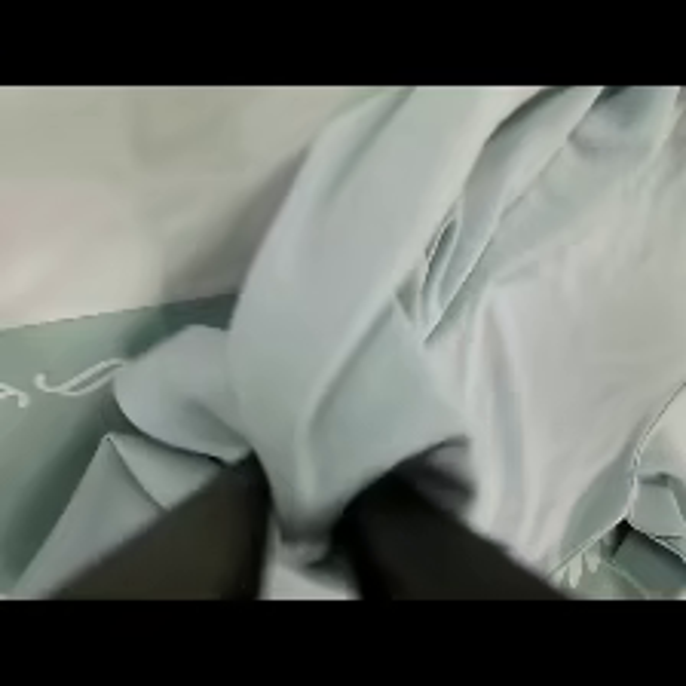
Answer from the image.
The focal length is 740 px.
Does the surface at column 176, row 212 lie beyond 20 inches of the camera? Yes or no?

No

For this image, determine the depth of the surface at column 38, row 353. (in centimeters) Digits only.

21.4

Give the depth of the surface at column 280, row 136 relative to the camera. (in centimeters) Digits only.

25.6

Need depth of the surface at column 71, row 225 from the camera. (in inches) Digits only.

8.5

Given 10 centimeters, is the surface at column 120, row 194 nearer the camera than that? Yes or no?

No

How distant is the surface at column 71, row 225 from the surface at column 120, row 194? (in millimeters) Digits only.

18

